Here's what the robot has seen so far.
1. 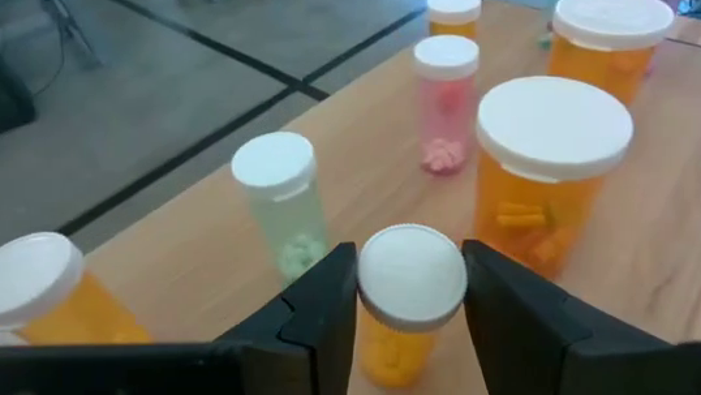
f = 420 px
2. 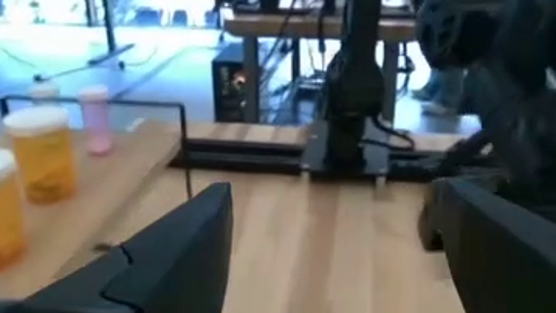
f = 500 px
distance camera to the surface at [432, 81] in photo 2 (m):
3.2
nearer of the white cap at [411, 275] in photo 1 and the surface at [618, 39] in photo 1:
white cap at [411, 275] in photo 1
